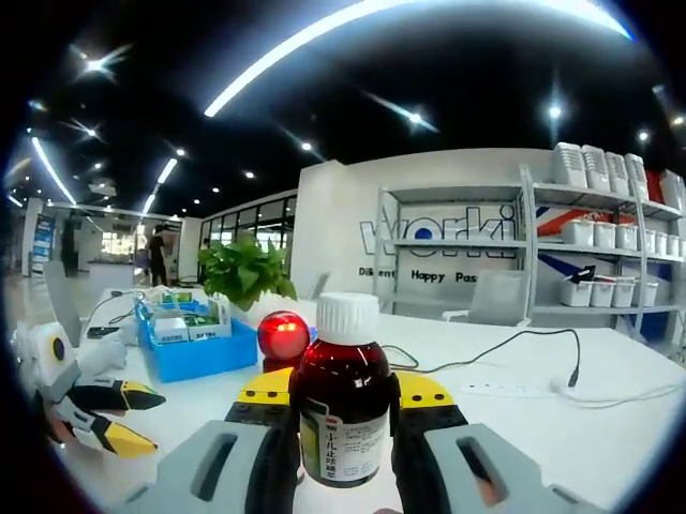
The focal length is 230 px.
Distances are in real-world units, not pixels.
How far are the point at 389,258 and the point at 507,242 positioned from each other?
58.00 inches

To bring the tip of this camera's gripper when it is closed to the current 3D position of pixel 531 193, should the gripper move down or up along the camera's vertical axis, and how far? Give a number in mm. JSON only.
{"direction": "up", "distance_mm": 684}

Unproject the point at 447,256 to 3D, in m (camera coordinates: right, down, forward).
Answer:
(1.087, -0.089, 2.451)

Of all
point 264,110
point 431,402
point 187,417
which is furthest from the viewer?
point 264,110

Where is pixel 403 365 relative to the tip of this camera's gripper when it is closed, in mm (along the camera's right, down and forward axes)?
(102, 171, 334)

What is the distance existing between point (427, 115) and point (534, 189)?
1421 mm

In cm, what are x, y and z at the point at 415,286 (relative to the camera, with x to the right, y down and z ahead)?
(74.9, 26.6, 264.2)

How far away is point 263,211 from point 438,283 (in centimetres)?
416.2

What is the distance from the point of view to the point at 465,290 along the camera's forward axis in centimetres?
230.7

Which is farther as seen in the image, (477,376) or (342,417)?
(477,376)

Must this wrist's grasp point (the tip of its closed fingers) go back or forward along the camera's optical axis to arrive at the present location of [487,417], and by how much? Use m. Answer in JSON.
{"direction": "forward", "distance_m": 0.112}

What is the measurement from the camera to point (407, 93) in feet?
5.959

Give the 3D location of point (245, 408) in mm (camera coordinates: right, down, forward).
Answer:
(-42, 56, 68)

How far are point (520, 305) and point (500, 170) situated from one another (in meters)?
1.703

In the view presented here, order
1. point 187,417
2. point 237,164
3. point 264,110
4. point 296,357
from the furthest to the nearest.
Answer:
point 237,164 → point 264,110 → point 296,357 → point 187,417

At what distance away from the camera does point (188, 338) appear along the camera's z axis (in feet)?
1.142

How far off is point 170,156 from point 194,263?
3682mm

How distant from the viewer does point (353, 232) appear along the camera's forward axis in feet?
10.337

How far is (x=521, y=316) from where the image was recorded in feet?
4.046

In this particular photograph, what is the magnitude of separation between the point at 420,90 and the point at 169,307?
2.565 m

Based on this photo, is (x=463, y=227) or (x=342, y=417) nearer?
(x=342, y=417)

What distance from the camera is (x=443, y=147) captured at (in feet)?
8.509

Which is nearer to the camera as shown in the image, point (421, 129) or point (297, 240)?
point (421, 129)

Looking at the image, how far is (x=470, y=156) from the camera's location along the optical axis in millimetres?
2303

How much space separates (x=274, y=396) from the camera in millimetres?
78

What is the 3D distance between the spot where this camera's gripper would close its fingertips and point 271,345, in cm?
26.3

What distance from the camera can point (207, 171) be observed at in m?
3.639
